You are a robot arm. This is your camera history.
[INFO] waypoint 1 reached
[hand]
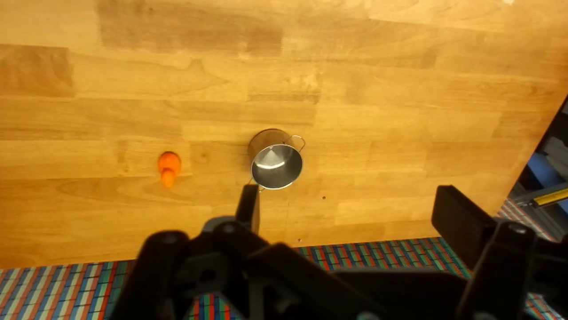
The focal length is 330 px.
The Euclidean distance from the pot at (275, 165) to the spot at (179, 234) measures 54.1 cm.
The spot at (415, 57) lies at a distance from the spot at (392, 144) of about 18.4 cm.
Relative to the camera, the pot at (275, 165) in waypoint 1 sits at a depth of 65.1 cm.
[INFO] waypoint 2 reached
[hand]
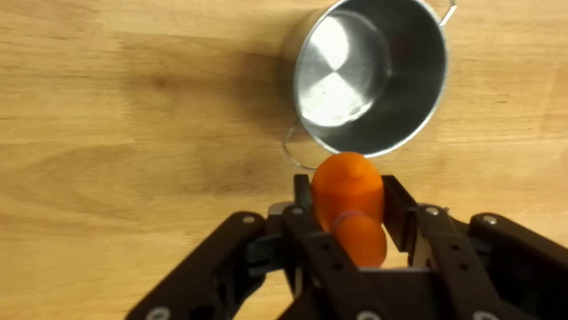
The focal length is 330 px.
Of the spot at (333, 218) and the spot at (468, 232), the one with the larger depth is the spot at (333, 218).
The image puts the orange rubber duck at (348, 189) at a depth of 14.5 cm.
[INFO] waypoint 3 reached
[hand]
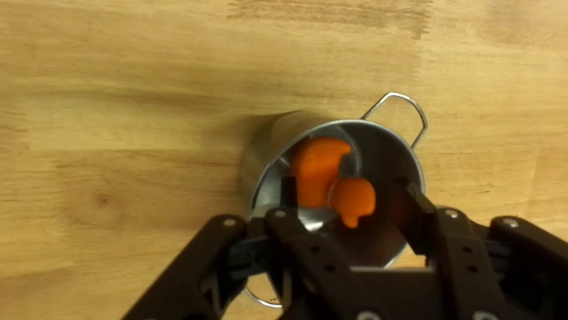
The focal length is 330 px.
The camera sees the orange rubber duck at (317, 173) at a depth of 18.4 cm.
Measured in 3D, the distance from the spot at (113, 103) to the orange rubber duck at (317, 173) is 12.4 cm.
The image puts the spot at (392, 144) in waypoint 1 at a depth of 69.7 cm.
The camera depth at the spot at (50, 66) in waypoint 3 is 17.7 cm.
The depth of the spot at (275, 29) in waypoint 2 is 24.1 cm.
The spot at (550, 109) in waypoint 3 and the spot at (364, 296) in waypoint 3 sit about 28.4 cm from each other.
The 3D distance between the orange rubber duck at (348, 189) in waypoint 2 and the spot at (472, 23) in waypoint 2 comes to 21.8 cm.
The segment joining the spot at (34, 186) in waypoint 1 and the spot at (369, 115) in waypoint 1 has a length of 63.6 cm.
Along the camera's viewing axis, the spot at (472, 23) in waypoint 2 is 26.9 cm out.
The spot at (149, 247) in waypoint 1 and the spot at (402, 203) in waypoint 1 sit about 78.0 cm from each other.
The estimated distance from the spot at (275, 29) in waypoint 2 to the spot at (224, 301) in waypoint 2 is 20.1 cm.
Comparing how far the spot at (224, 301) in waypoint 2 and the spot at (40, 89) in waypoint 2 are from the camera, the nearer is the spot at (224, 301) in waypoint 2.
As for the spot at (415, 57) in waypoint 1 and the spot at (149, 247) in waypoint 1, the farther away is the spot at (415, 57) in waypoint 1.
